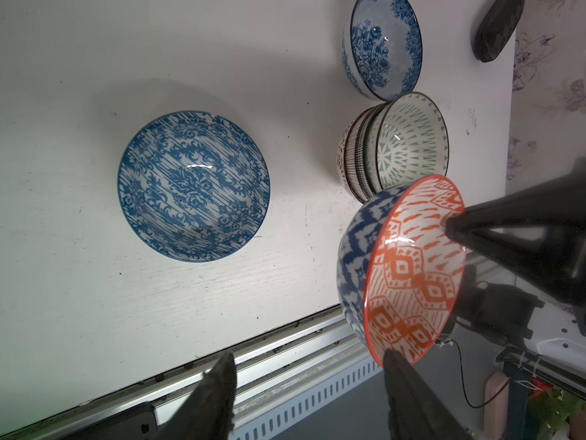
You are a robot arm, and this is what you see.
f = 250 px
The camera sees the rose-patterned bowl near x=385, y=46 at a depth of 334 mm.
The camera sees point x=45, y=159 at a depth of 222 mm.
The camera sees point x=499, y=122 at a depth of 517 mm.
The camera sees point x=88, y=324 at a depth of 248 mm.
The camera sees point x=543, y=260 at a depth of 149 mm.
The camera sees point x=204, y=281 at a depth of 288 mm.
